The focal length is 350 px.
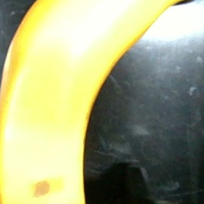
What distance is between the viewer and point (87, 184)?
0.159 m

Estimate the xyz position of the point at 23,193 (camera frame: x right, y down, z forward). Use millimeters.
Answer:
(-25, 29, 114)

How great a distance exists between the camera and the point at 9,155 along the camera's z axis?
11.2 centimetres

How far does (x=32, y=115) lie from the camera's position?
0.114m

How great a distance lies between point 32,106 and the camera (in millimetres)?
114

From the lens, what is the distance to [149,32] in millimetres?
154

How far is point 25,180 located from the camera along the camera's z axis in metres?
0.114

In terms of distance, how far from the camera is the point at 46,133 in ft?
0.380

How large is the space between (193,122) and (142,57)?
0.038 m

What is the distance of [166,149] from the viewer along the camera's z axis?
16.2 cm

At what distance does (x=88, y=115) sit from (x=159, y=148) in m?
0.052

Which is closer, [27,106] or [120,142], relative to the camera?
[27,106]

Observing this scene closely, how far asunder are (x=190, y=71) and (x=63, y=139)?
0.236 ft

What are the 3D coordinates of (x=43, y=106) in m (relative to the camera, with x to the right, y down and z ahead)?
(-0.019, 0.002, 0.114)

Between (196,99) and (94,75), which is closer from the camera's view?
(94,75)

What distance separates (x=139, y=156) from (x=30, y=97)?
0.067 meters
